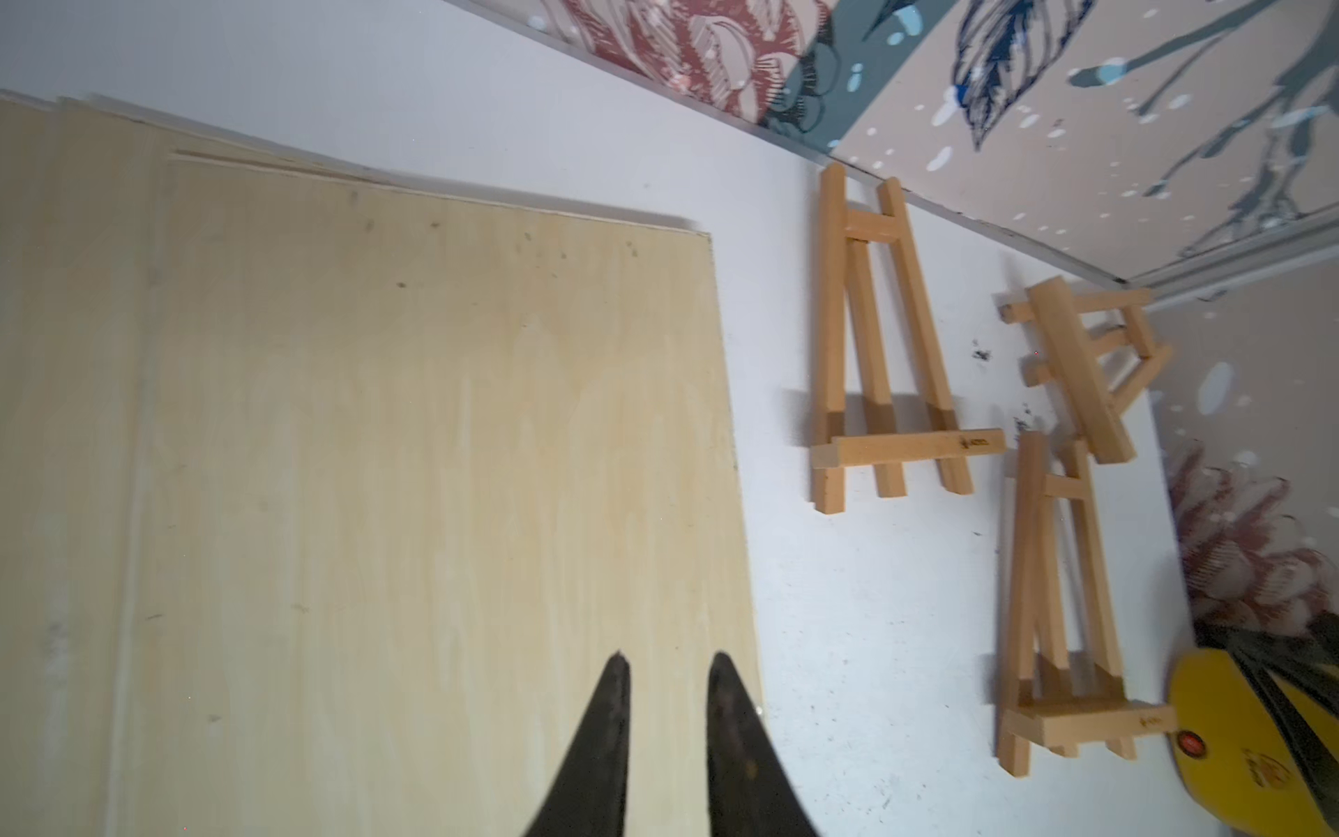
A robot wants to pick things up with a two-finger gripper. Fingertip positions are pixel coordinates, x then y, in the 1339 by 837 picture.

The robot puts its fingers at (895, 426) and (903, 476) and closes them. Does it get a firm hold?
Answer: Yes

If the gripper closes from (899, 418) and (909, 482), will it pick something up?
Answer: Yes

